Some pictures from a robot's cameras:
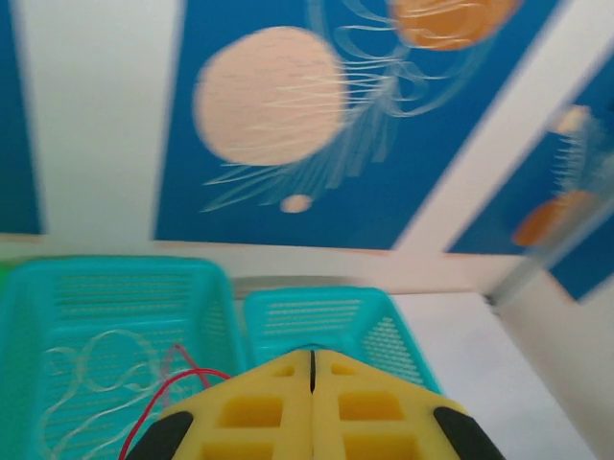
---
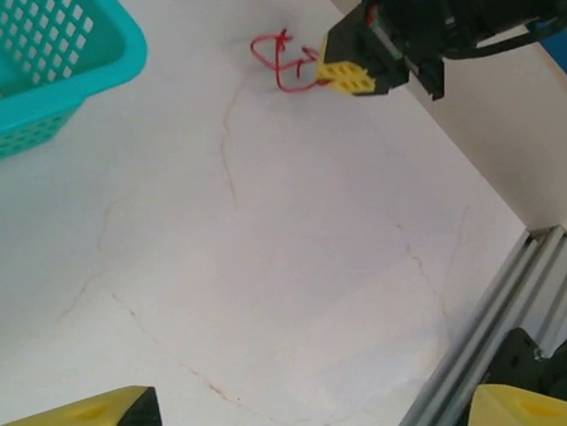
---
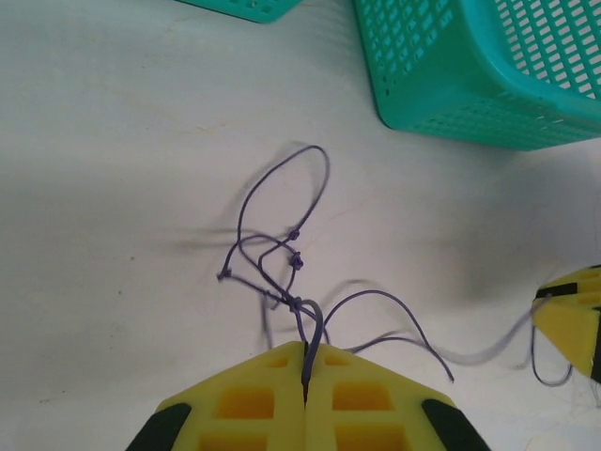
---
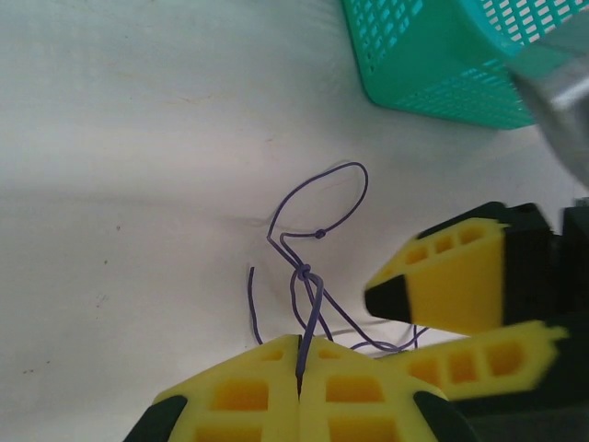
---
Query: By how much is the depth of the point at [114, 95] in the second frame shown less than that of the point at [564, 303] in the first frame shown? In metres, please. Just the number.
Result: 0.403
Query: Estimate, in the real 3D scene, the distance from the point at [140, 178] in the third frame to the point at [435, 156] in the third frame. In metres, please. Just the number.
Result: 0.224
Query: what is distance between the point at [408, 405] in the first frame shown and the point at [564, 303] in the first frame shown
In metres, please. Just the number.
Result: 0.921
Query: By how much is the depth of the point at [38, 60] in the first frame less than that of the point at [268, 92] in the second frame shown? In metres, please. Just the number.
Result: 0.152
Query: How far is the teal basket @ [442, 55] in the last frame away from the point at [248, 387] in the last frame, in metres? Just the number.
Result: 0.201
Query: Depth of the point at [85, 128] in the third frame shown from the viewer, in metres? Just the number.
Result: 0.177
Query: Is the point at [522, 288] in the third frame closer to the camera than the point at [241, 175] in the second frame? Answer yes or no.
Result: yes
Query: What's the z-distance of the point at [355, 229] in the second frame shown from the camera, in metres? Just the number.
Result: 0.453
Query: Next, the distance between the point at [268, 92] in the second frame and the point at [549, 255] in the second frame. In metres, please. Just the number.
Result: 0.391
